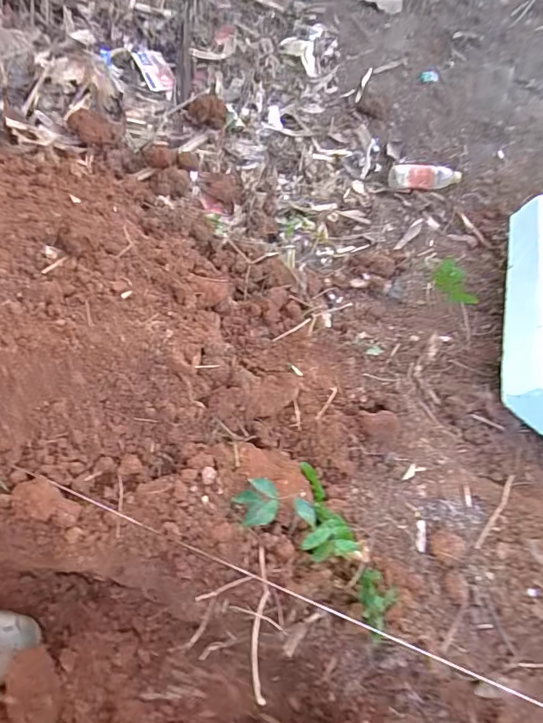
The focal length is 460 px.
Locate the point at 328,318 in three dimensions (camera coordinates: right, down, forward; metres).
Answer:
(0.113, -0.085, 0.909)

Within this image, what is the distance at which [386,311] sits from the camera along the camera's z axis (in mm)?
979

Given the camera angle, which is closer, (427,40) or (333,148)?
(333,148)

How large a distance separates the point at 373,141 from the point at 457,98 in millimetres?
316

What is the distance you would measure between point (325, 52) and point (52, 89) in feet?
2.724

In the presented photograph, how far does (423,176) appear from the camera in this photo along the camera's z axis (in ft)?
4.053

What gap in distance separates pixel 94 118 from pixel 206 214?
38.8 centimetres

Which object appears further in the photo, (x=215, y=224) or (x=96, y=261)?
(x=215, y=224)

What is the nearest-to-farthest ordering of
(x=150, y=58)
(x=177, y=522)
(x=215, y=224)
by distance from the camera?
(x=177, y=522)
(x=215, y=224)
(x=150, y=58)

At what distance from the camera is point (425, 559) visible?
25.09 inches

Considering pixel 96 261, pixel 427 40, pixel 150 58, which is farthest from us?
pixel 427 40

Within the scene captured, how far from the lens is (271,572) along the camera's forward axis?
570 millimetres

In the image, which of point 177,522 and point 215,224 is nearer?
point 177,522

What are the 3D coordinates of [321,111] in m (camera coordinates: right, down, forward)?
(0.147, -0.742, 1.355)

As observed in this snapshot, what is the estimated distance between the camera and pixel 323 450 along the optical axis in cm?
71.1

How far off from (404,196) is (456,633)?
1.021m

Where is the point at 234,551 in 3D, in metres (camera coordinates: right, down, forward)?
(-0.046, 0.236, 0.566)

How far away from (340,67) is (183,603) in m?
1.534

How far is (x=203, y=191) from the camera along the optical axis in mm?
1135

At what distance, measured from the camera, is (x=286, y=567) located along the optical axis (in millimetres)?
574

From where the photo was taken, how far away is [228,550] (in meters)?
0.565

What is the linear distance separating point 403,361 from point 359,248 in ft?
1.191

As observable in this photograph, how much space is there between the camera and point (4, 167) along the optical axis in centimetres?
95.7
